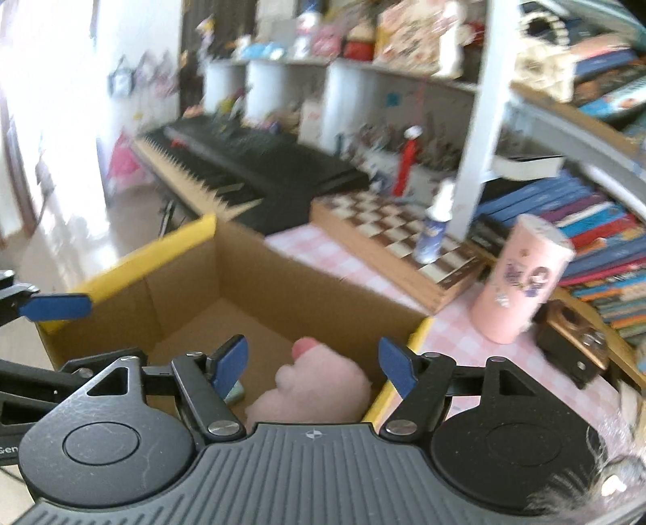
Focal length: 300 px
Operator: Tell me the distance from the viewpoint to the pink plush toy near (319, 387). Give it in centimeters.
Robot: 20.7
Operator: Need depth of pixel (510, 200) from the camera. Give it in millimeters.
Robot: 444
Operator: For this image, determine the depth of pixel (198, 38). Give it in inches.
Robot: 58.9
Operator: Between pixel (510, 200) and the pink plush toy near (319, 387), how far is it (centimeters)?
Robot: 46.9
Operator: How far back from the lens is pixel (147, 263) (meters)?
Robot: 0.250
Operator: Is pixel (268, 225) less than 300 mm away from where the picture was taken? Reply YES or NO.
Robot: NO
